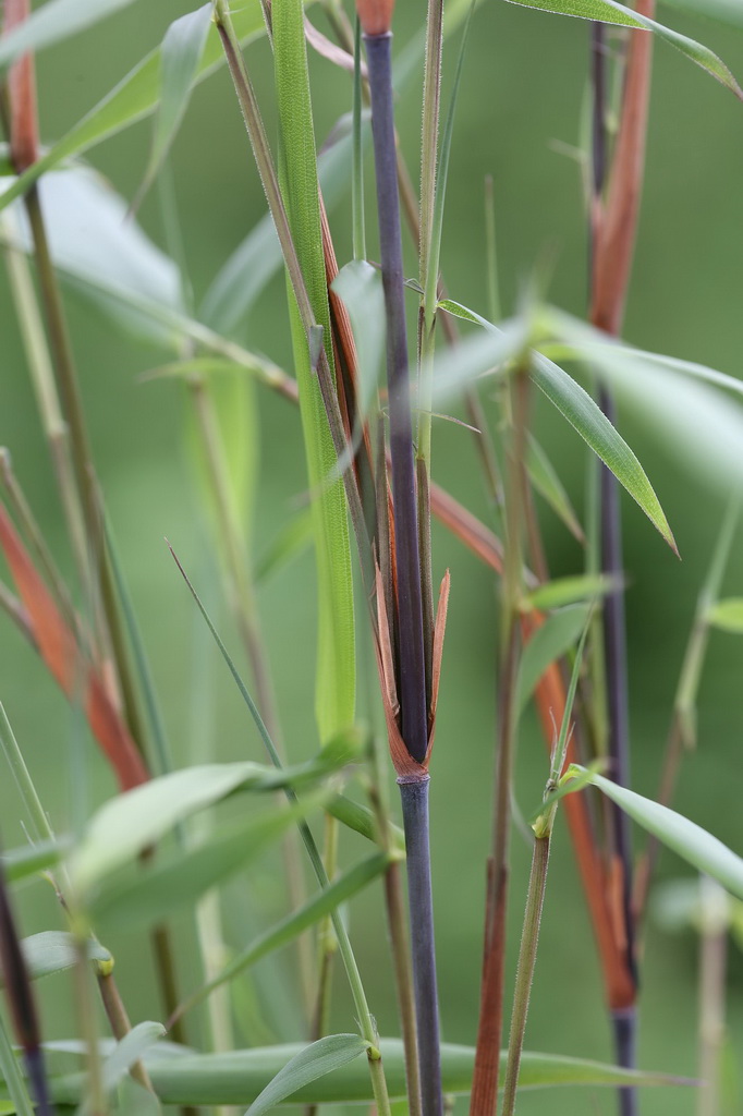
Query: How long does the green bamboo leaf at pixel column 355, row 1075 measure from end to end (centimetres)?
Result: 17.0 centimetres
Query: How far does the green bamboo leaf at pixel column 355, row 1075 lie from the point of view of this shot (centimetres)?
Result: 43.7 centimetres
